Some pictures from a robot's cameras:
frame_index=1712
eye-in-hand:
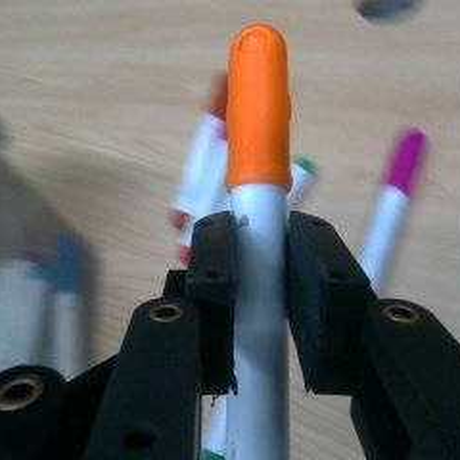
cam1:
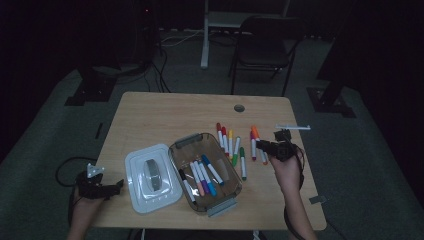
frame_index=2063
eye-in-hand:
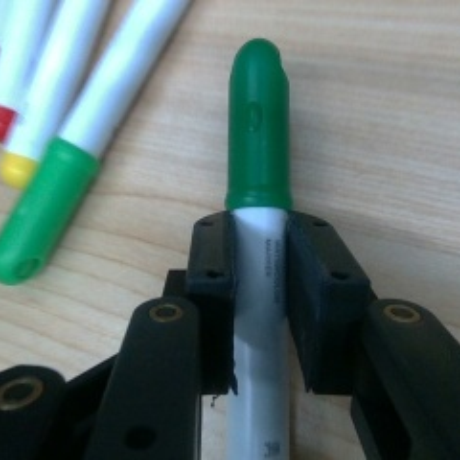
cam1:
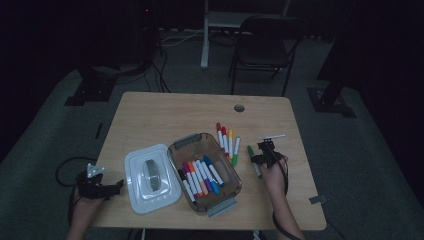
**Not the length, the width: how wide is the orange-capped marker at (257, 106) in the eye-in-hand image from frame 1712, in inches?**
0.7 in

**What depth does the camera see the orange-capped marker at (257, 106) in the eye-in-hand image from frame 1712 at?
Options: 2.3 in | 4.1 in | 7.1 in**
4.1 in

